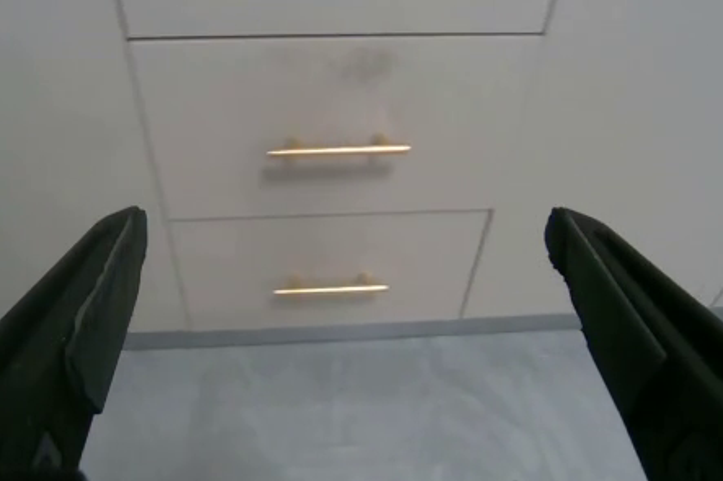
1. Tell me how far it is between the rigid drawer handle at <381, 147> and the white drawer at <239, 95>. I need it in cm. Digits only.
15.4
2. longest dimension the white drawer at <239, 95>
I need it in cm. Digits only.
37.5
